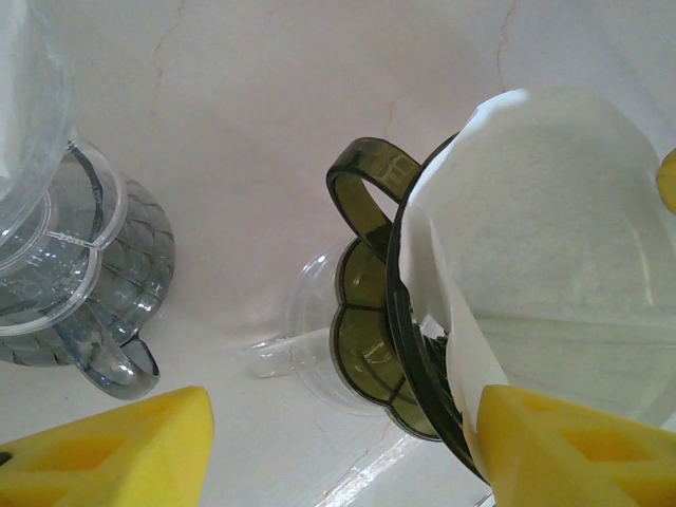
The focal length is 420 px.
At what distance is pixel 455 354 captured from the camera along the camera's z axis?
0.297 ft

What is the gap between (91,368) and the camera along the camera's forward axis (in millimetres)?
154

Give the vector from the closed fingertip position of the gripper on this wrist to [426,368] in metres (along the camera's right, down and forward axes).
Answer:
(0.018, -0.009, 0.001)

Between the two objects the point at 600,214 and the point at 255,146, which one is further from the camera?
the point at 255,146

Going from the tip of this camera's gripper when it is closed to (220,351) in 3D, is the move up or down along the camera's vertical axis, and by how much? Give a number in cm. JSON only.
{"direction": "down", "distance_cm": 2.3}

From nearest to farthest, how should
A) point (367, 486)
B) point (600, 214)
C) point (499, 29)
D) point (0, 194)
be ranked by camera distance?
point (0, 194) → point (600, 214) → point (367, 486) → point (499, 29)

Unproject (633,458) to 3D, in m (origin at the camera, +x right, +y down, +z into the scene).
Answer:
(0.047, 0.033, 0.065)

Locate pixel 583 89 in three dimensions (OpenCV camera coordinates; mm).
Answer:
(221, -148, 372)

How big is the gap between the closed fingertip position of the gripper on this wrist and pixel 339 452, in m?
0.178

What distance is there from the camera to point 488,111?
3.98 inches

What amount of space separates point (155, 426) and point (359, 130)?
10.35 inches

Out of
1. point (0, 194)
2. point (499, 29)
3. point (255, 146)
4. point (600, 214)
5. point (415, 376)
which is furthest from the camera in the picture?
point (499, 29)

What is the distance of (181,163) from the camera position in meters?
0.262

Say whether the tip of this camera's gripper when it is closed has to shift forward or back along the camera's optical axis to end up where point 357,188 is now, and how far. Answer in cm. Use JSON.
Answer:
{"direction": "forward", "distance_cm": 4.1}

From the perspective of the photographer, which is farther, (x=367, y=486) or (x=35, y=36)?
(x=367, y=486)

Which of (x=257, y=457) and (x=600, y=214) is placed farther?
(x=257, y=457)

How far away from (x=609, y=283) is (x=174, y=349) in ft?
0.706

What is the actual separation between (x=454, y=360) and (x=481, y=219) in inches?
2.02

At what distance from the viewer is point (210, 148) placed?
26.9 cm

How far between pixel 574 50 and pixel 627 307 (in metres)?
0.343

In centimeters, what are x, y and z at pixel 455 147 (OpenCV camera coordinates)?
(2.8, -2.5, 9.9)

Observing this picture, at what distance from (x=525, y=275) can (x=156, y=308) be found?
185mm

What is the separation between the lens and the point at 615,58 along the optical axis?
39.2cm

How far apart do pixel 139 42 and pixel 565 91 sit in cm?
26.9

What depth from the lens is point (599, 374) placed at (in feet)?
0.435

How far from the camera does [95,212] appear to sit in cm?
15.3

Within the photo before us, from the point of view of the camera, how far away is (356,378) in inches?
6.38
